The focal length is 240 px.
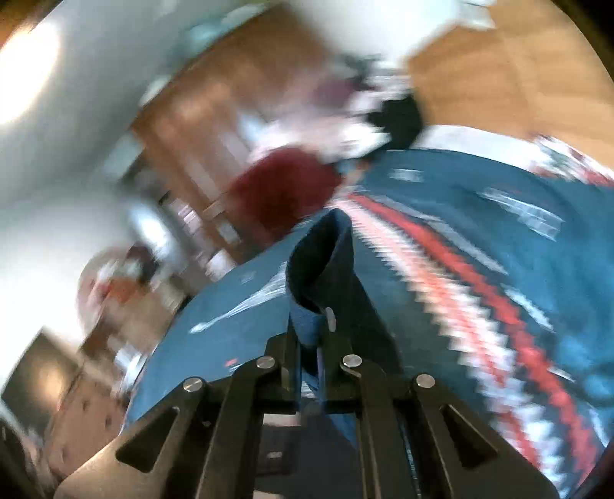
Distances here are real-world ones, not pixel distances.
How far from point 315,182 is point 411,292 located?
39.95 inches

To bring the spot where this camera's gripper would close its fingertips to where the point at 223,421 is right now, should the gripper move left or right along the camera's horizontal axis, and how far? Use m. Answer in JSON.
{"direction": "left", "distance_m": 0.024}

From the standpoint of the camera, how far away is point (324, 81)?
132.2cm

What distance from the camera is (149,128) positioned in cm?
165.4

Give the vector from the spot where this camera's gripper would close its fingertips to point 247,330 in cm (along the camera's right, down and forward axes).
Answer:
(-20.1, 22.2, 63.5)

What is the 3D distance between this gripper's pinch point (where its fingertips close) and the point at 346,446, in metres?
0.34

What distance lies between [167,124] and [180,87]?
0.38 m

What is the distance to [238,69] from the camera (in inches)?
58.95

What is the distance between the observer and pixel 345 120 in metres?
1.26

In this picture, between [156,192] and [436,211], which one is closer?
[436,211]

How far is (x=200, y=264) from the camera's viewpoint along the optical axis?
7.988ft

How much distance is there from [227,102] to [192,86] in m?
0.42

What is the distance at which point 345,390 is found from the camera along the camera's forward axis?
0.223ft

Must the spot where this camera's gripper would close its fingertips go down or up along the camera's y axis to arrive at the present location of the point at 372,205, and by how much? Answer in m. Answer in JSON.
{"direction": "up", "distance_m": 0.219}

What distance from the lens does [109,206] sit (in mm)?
2125

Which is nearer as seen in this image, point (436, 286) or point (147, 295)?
point (436, 286)

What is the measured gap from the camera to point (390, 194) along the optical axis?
79.5 cm

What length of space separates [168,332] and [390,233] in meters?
1.34

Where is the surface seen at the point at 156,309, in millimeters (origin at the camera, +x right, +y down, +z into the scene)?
(-1376, 502, 1825)

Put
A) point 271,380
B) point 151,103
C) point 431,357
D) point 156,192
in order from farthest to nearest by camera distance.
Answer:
point 156,192 → point 151,103 → point 431,357 → point 271,380

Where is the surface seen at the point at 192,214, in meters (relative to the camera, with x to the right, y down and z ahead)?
(-1.088, -0.391, 2.066)

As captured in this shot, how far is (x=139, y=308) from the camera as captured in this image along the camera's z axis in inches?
66.27

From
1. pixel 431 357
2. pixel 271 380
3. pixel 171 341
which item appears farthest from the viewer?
pixel 171 341

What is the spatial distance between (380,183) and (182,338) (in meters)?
1.20

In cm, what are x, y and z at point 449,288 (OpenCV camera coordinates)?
(26.6, 6.1, 37.8)

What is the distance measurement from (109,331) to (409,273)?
7.608 ft

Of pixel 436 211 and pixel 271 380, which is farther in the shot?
pixel 436 211
